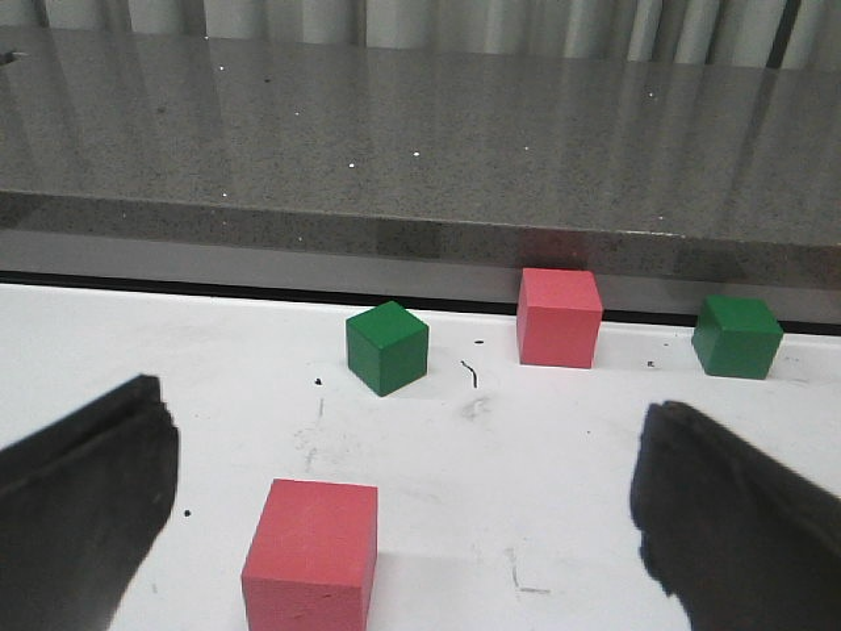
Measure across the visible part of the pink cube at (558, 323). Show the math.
Physical size ≈ 8.1 cm
Edge pixels: (556, 366), (562, 270)
Size in the image = √((562 − 556)² + (366 − 270)²) = 96 px
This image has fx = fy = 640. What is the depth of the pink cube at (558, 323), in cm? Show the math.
Distance from the camera = focal length × physical size ÷ size in the image = 640 × 8.1 ÷ 96 = 54.0 cm
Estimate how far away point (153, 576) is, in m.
0.370
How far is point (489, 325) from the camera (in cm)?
58.5
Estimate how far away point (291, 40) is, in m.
1.097
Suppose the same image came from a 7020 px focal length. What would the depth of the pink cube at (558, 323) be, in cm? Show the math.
Distance from the camera = focal length × physical size ÷ size in the image = 7020 × 8.1 ÷ 96 = 592.3 cm
